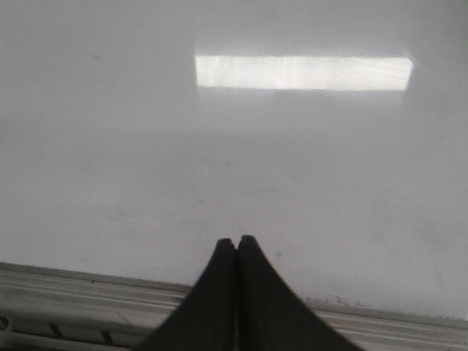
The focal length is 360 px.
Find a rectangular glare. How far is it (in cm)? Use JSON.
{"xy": [304, 74], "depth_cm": 16.6}
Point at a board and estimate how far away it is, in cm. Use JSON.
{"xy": [110, 145], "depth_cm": 17.2}
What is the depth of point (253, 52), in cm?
17.1
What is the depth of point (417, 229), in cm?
15.6
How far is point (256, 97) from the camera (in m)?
0.167
